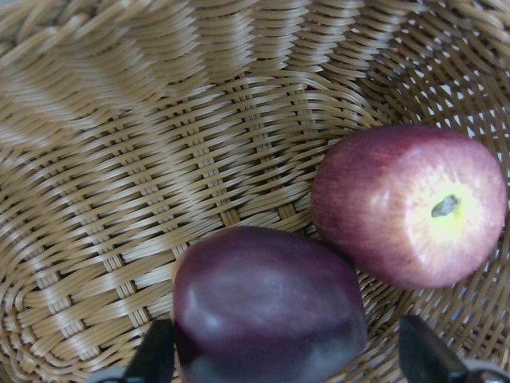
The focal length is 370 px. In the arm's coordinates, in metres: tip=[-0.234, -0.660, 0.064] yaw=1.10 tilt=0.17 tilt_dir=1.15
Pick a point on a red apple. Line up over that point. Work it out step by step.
Red apple: at (409, 199)
Spot straight below the gripper: (283, 325)
Offset right in the image ≈ 0.051 m
Offset up in the image ≈ 0.053 m
Image right, in the arm's axes = (cos(yaw), sin(yaw)) = (cos(1.10), sin(1.10)) = (0.454, 0.891)
Image up, in the arm's axes = (-sin(yaw), cos(yaw)) = (-0.891, 0.454)
Move = offset right × image right + offset up × image up = 0.051 × (0.454, 0.891) + 0.053 × (-0.891, 0.454) = (-0.024, 0.070) m
New position = tip + move = (-0.234, -0.660) + (-0.024, 0.070) = (-0.258, -0.590) m
Distance to move = √((-0.024)² + 0.070²) = 0.074 m
Lined up before the move (within 0.02 m)? 0.074 ≥ 0.02, so no
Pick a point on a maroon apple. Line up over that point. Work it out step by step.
Maroon apple: at (268, 306)
Spot straight below the gripper: (283, 325)
Offset right in the image ≈ -0.010 m
Offset up in the image ≈ 0.015 m
Image right, in the arm's axes = (cos(yaw), sin(yaw)) = (cos(1.10), sin(1.10)) = (0.454, 0.891)
Image up, in the arm's axes = (-sin(yaw), cos(yaw)) = (-0.891, 0.454)
Move = offset right × image right + offset up × image up = -0.010 × (0.454, 0.891) + 0.015 × (-0.891, 0.454) = (-0.018, -0.002) m
New position = tip + move = (-0.234, -0.660) + (-0.018, -0.002) = (-0.252, -0.662) m
Distance to move = √((-0.018)² + (-0.002)²) = 0.018 m
Lined up before the move (within 0.02 m)? 0.018 < 0.02, so yes
